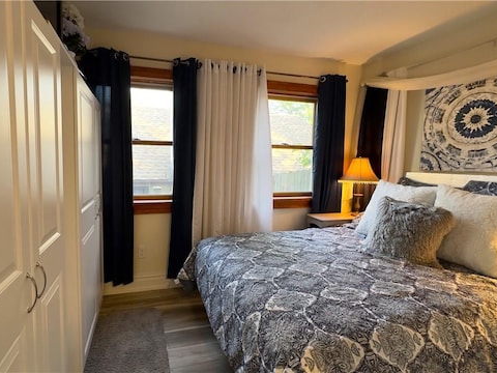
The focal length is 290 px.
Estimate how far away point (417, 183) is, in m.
2.402
